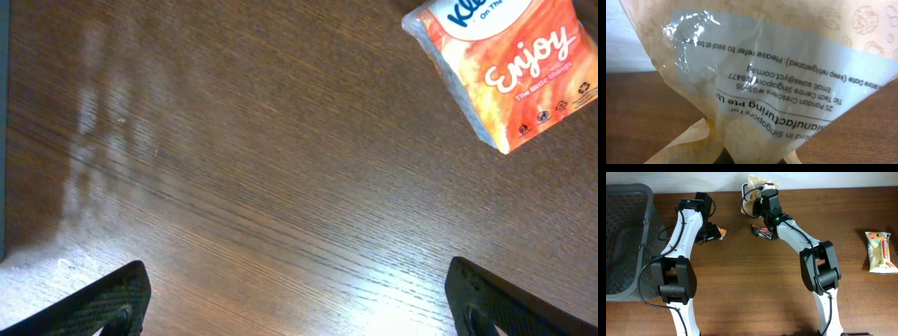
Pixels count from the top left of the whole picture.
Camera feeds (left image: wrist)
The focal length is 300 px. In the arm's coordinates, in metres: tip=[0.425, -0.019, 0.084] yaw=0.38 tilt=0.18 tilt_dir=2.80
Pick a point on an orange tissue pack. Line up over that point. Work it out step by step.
Orange tissue pack: at (510, 65)
Going straight down, the gripper lands at: (319, 175)
Error right in the picture ≈ 0.076 m
Error up in the picture ≈ 0.064 m
Picture right, in the arm's axes = (cos(yaw), sin(yaw)) = (cos(0.38), sin(0.38)) = (0.929, 0.371)
Picture up, in the arm's axes = (-sin(yaw), cos(yaw)) = (-0.371, 0.929)
Move = error right × picture right + error up × picture up = 0.076 × (0.929, 0.371) + 0.064 × (-0.371, 0.929) = (0.047, 0.088) m
New position = tip + move = (0.425, -0.019) + (0.047, 0.088) = (0.472, 0.069) m
Distance to move = √(0.047² + 0.088²) = 0.100 m
Lined up to begin with (within 0.02 m)? 0.100 ≥ 0.02, so no
